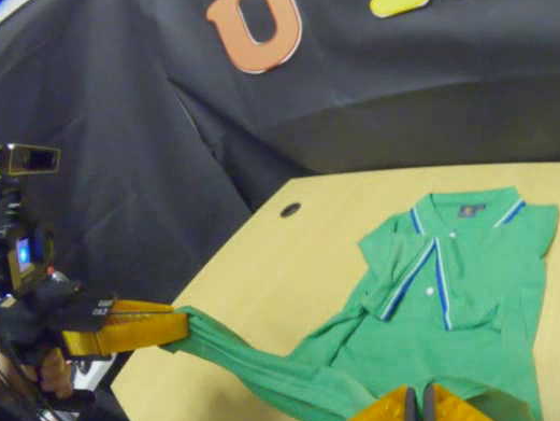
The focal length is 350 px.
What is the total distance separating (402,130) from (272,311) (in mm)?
440

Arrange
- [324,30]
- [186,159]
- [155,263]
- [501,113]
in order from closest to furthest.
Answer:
[501,113] < [324,30] < [186,159] < [155,263]

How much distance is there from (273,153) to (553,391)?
87.2 centimetres

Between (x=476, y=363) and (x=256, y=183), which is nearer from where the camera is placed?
(x=476, y=363)

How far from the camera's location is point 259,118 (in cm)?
87.7

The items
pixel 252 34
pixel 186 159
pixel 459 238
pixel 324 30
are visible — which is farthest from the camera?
pixel 186 159

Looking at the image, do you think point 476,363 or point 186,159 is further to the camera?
point 186,159

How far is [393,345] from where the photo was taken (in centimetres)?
32.6

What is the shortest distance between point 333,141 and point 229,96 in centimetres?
36.0

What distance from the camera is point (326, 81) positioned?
66.5 cm

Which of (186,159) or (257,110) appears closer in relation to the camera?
(257,110)

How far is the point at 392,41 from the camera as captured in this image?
1.674 feet

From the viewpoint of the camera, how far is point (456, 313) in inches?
12.04

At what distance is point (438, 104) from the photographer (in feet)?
1.728

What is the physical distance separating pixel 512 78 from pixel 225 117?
2.527 ft

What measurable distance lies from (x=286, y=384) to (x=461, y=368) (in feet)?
0.605

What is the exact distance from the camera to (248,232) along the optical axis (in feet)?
2.623

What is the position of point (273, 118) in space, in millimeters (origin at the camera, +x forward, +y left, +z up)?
(843, 30, 256)

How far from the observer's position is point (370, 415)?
103mm

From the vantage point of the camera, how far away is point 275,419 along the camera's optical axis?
0.327m

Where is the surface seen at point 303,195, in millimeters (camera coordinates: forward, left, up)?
(813, -55, 40)

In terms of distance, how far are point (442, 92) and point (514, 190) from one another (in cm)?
22.9

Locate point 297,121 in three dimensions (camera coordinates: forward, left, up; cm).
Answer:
(79.4, -2.8, 23.7)
